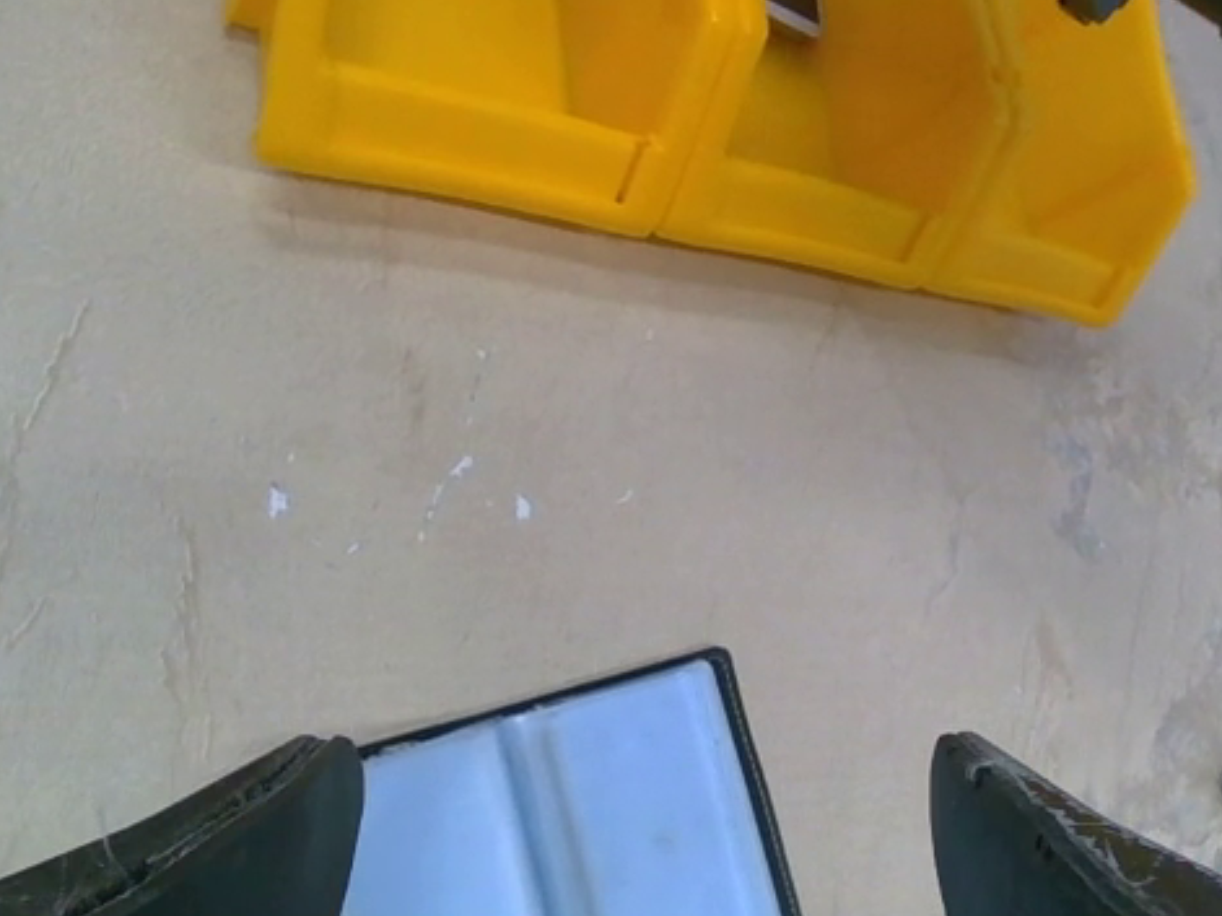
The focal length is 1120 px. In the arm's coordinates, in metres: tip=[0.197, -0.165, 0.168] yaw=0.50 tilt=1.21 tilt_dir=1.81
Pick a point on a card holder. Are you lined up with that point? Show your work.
Card holder: at (572, 912)
Spot straight below the gripper: (293, 827)
Gap right in the image ≈ 0.073 m
Gap up in the image ≈ -0.019 m
Image right, in the arm's axes = (cos(yaw), sin(yaw)) = (cos(0.50), sin(0.50)) = (0.878, 0.479)
Image up, in the arm's axes = (-sin(yaw), cos(yaw)) = (-0.479, 0.878)
Move = gap right × image right + gap up × image up = 0.073 × (0.878, 0.479) + (-0.019) × (-0.479, 0.878) = (0.073, 0.018) m
New position = tip + move = (0.197, -0.165) + (0.073, 0.018) = (0.270, -0.147) m
Distance to move = √(0.073² + 0.018²) = 0.075 m
Lined up (within 0.02 m)? 0.075 ≥ 0.02, so no
